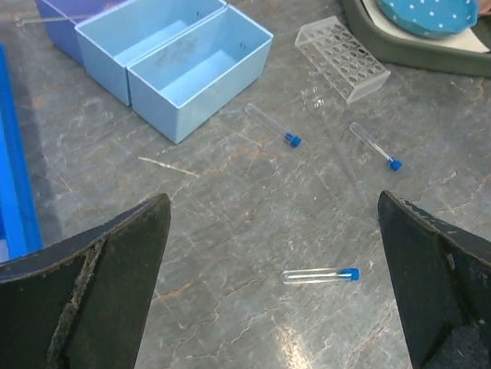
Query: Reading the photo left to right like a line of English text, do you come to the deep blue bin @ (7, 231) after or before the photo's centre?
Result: before
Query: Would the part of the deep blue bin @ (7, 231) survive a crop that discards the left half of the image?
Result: no
